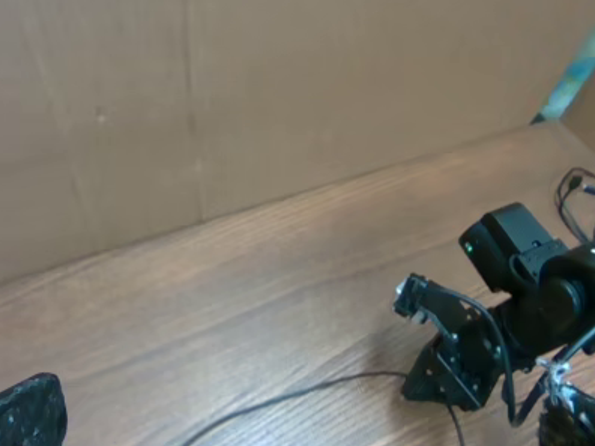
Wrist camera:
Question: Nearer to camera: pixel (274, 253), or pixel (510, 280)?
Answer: pixel (510, 280)

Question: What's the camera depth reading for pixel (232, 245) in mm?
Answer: 712

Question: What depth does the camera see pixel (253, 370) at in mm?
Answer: 600

